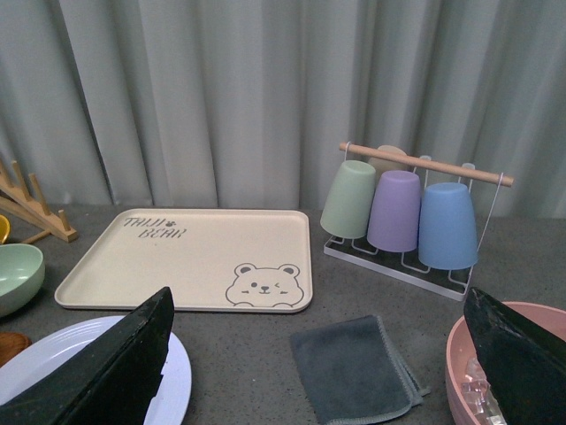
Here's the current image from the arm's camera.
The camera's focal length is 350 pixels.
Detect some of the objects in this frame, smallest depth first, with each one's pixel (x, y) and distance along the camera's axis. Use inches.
white plate: [169, 406], 13.7 in
dark gray cloth: [351, 373], 15.7 in
blue cup: [447, 235], 18.3 in
purple cup: [393, 226], 19.9 in
green cup: [347, 209], 21.1 in
green bowl: [22, 266], 21.5 in
cup drying rack: [407, 267], 22.0 in
beige bear tray: [228, 260], 23.5 in
wooden dish rack: [20, 203], 26.6 in

